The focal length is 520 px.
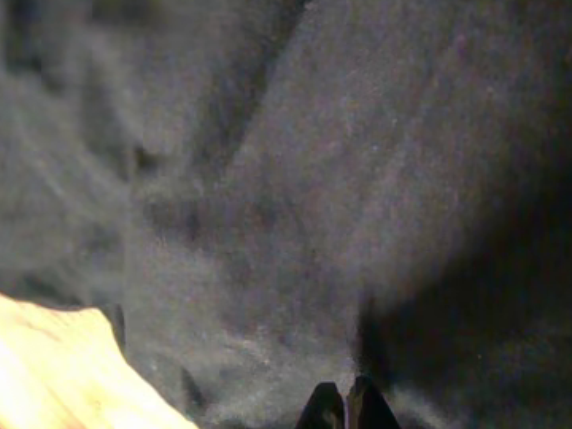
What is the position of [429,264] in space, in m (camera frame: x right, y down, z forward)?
(0.026, 0.009, 0.090)

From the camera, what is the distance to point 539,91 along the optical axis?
6.8 cm

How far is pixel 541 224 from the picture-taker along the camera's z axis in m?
0.075

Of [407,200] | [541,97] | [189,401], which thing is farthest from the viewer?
[189,401]

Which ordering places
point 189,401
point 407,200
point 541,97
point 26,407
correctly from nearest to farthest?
point 541,97, point 407,200, point 189,401, point 26,407

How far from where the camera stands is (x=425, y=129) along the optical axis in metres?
0.082

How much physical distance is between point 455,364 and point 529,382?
0.014 metres

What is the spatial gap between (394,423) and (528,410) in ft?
0.104

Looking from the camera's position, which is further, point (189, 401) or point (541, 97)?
point (189, 401)

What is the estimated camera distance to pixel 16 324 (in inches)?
11.52

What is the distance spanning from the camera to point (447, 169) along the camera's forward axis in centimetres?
8.2

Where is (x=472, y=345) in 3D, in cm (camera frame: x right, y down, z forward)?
(3.4, 2.4, 8.9)

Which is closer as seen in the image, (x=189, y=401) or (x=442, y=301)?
(x=442, y=301)

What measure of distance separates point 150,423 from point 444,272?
7.21 inches

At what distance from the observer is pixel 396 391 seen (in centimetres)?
10.4

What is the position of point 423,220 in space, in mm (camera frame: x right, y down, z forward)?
(24, 1, 88)

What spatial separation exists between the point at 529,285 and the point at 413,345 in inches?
1.07

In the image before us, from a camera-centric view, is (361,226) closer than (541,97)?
No

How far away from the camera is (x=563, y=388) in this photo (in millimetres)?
82

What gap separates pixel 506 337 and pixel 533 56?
0.047 m

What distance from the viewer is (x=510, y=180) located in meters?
0.076

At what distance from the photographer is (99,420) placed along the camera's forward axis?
0.892ft

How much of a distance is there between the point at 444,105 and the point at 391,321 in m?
0.044
